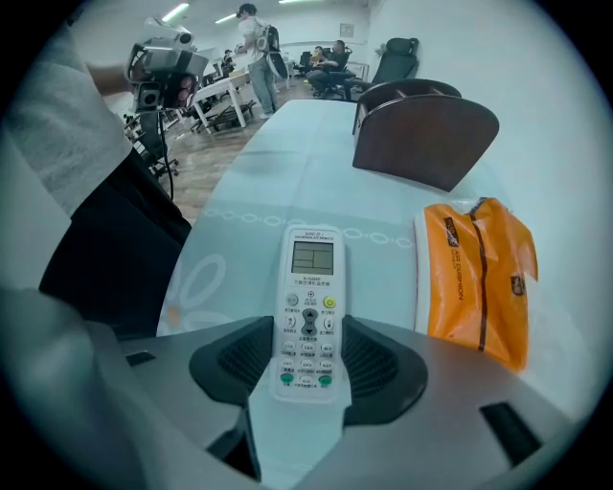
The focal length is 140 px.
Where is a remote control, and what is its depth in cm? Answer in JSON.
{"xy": [305, 367], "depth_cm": 8.5}
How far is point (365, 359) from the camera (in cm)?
6.4
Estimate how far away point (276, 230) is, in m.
0.14
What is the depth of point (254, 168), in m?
0.18
